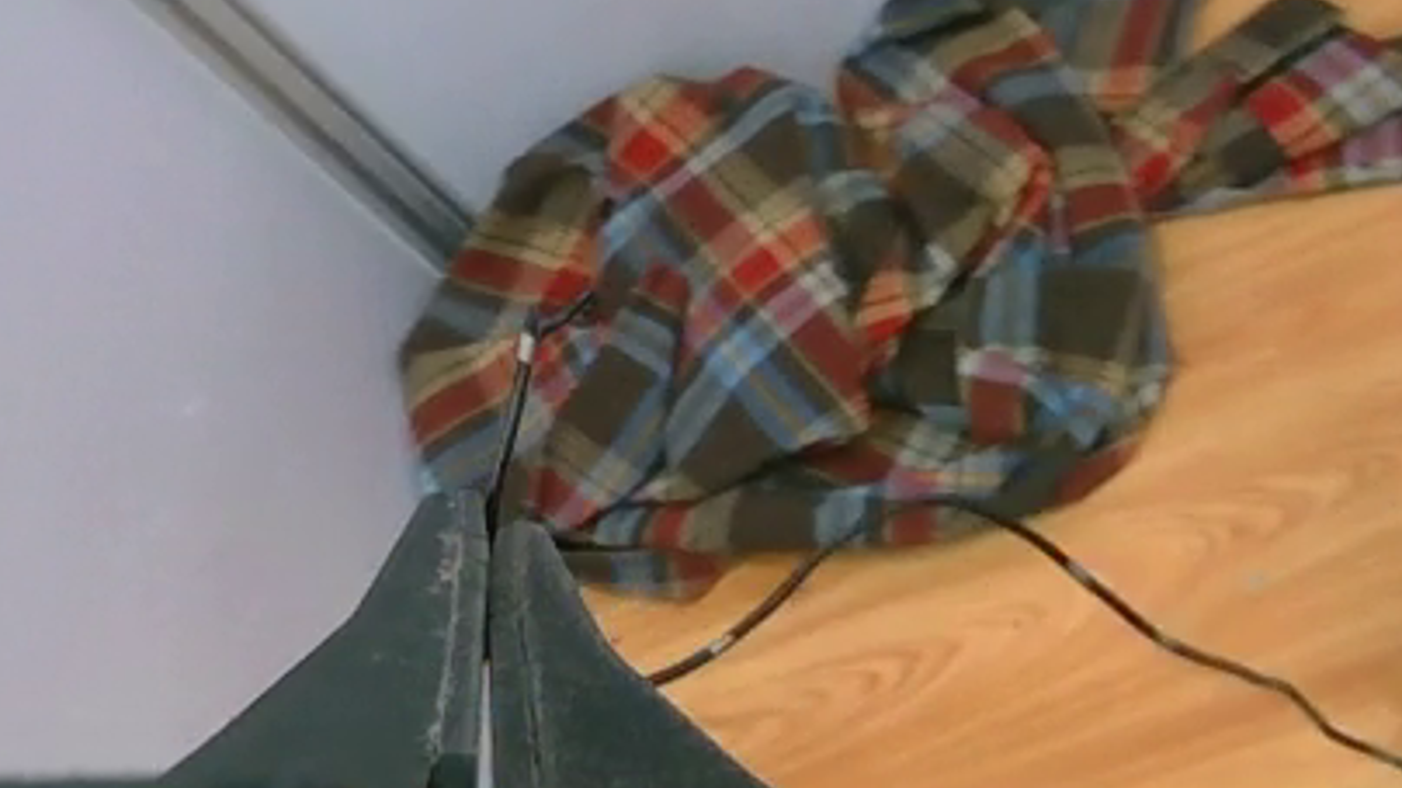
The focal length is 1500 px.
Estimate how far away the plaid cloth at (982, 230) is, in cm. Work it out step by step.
Real size ≈ 45.3 cm
Opposite edges: (439, 485), (1391, 39)
Size in the image = √((1391 − 439)² + (485 − 39)²) = 1051 px
Depth = focal length × real size ÷ size in the image = 1500 × 45.3 ÷ 1051 = 64.7 cm
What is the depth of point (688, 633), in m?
0.674
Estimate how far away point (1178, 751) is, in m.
0.519
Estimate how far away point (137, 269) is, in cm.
63.2
